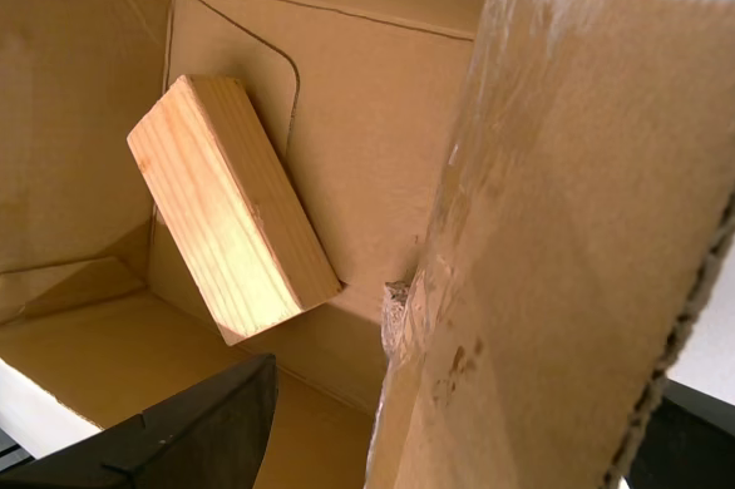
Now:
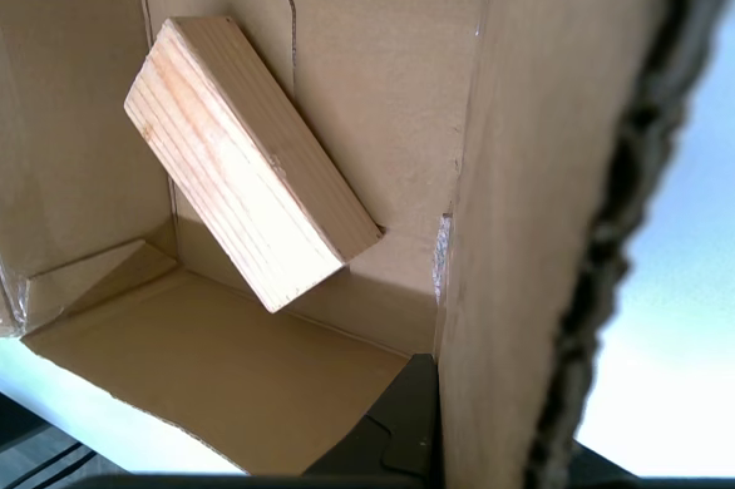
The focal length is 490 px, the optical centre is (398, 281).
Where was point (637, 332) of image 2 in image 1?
hidden
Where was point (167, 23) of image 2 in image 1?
[182, 78]
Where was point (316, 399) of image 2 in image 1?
hidden
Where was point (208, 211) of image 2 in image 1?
[187, 243]
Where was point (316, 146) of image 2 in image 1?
[296, 202]
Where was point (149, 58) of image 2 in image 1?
[160, 103]
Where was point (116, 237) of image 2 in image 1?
[91, 251]
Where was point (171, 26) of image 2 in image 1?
[184, 81]
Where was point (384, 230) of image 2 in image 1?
[344, 285]
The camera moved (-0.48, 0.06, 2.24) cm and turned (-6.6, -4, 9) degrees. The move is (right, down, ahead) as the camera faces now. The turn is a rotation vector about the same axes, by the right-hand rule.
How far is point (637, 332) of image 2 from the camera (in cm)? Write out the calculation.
Same point in image 1: hidden, so can't triangulate
Estimated depth: about 20.5 cm
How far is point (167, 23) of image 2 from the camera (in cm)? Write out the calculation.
Same point in image 1: (182, 78)
Lens distortion: small
Corrected for the turn = (182, 78) rotated by (6.6, 4, -9) degrees = (178, 51)
Disparity in y = 51 - 23 = 28 px
Pixels from centre = 51 - 281 = -230 px
Depth = (focal length * move down - pixels from centre * move ahead) / disparity = (490 * 0.06 - (-230) * 2.24) / 28 = (29.4 - (-515.2)) / 28 = 544.6 / 28 = 19.4 cm
